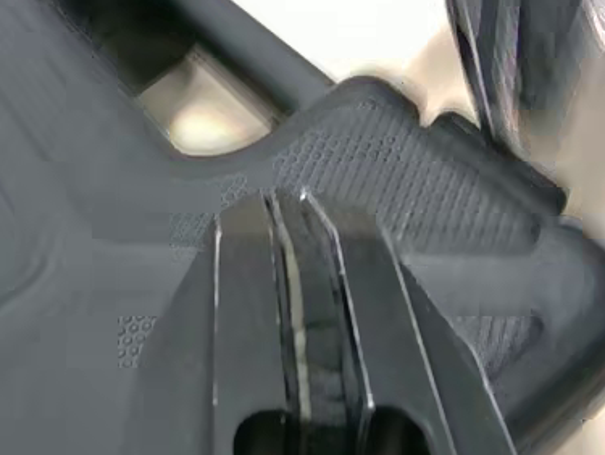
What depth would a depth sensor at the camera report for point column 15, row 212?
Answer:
0.140 m
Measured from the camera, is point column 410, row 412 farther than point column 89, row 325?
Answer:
No
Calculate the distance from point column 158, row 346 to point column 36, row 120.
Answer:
0.109 m
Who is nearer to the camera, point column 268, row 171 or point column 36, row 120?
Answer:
Point column 268, row 171
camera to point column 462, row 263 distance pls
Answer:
0.116 m
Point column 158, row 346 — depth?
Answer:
0.065 m
